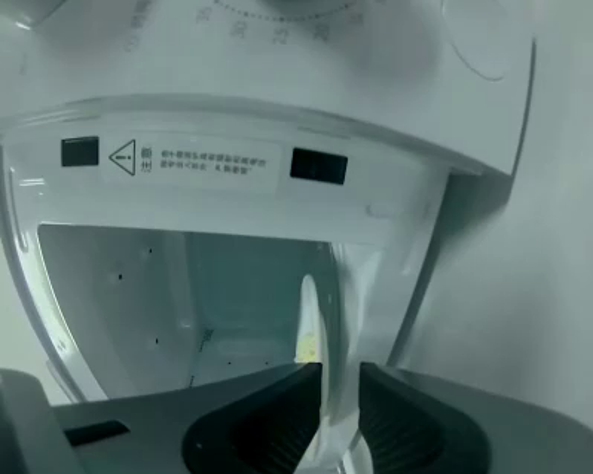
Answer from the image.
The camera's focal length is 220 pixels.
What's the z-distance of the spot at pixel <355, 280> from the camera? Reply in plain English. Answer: Depth: 5.2 in.
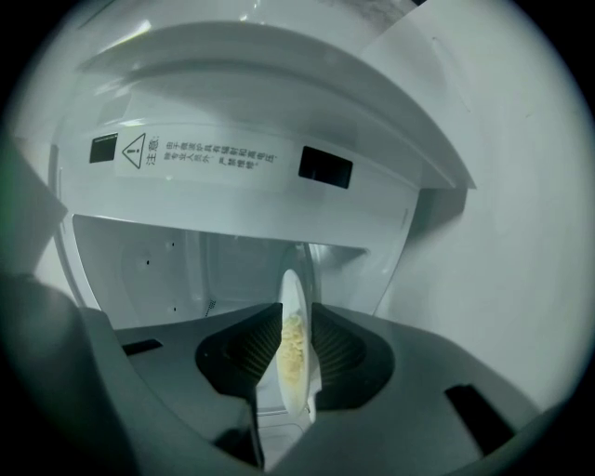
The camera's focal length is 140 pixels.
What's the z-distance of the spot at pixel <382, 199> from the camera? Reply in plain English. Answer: Depth: 2.5 in.
